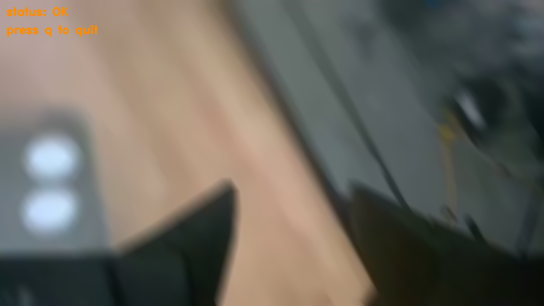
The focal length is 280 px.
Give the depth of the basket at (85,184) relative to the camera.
About 13.5 inches.
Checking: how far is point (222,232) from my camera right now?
About 3.2 inches.
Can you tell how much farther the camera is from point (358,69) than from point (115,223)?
About 68.8 inches.
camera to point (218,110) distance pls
About 18.3 inches.
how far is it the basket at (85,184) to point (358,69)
About 82.0 inches.
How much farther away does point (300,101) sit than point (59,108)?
About 53.7 inches.
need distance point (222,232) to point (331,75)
About 78.1 inches.
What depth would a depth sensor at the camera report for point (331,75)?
About 75.9 inches.
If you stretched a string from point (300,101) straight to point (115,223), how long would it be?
About 58.1 inches.
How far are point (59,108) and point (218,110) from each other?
About 8.5 inches.
